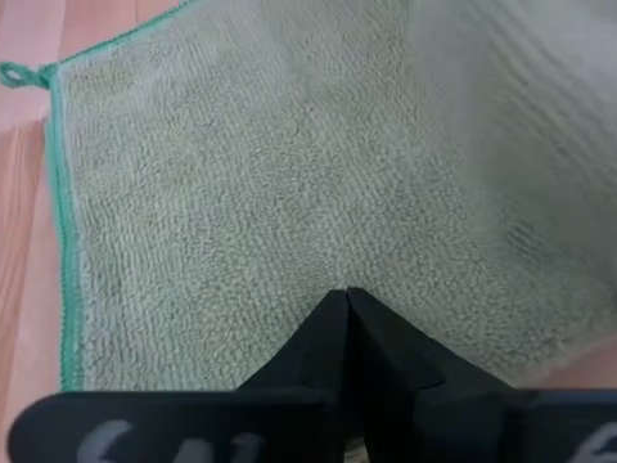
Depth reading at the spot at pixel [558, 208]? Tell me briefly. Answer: 107 mm, roughly.
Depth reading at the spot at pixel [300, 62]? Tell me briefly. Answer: 150 mm, roughly.
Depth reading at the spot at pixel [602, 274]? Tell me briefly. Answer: 100 mm, roughly.
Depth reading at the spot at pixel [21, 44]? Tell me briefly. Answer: 198 mm, roughly.
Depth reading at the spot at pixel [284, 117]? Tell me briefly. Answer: 141 mm, roughly.
